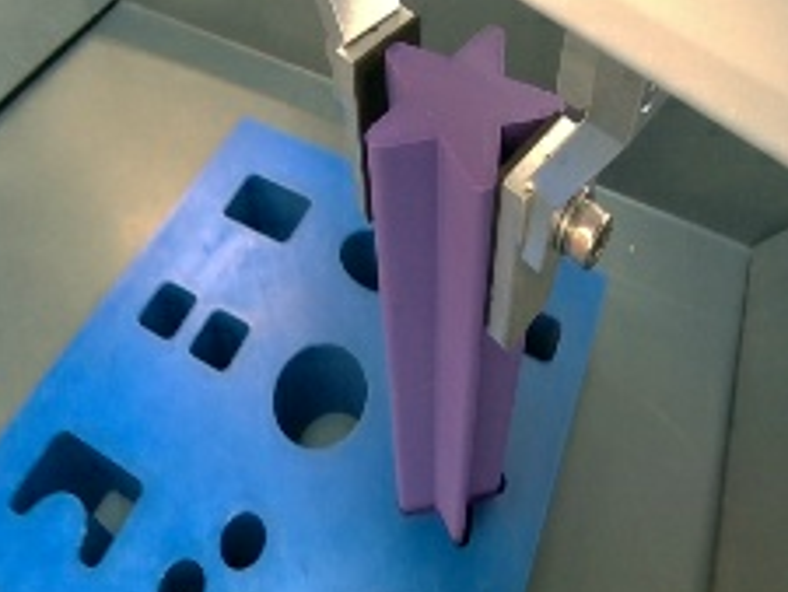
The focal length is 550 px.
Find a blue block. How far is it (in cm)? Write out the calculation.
Pixel: (162, 520)
Opposite edges: (52, 371), (522, 591)
Apparent size = sqrt((522 - 52)^2 + (591 - 371)^2) = 519 px
True size: about 22.4 cm
Distance = focal length * true size / apparent size = 550 * 22.4 / 519 = 23.7 cm
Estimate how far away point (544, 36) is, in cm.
34.2
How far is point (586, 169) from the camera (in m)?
0.104
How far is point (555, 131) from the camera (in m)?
0.110
